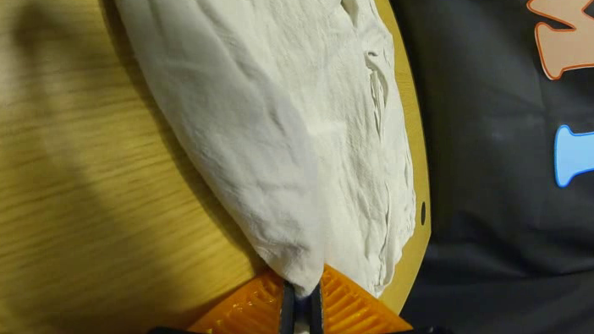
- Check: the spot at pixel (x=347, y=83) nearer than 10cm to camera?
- No
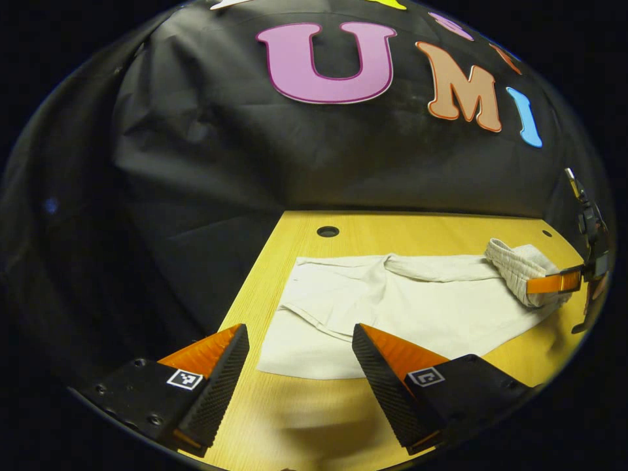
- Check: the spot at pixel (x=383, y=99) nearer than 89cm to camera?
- Yes
